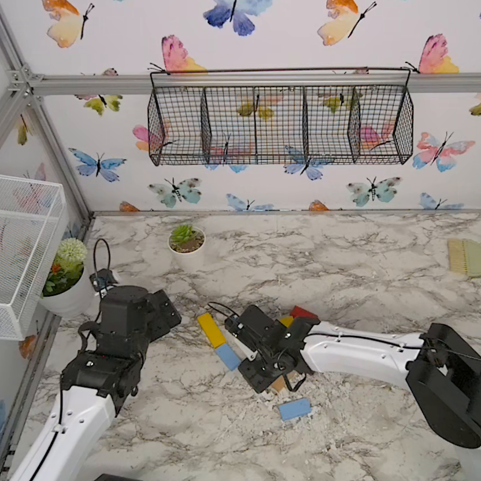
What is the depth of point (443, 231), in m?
1.200
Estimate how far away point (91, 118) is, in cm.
103.2
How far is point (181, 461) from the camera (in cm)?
82.5
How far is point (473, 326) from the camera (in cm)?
101.0
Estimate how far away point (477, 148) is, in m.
1.110
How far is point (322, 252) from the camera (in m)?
1.152
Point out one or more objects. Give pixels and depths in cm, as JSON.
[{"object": "blue block", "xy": [298, 407], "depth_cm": 88.0}, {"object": "white pot flowering plant", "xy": [67, 287], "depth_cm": 95.9}, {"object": "small potted succulent", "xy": [186, 242], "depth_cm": 105.6}]
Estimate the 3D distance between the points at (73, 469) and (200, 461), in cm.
38.8
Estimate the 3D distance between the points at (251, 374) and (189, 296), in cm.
32.2
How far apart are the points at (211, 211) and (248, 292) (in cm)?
31.6
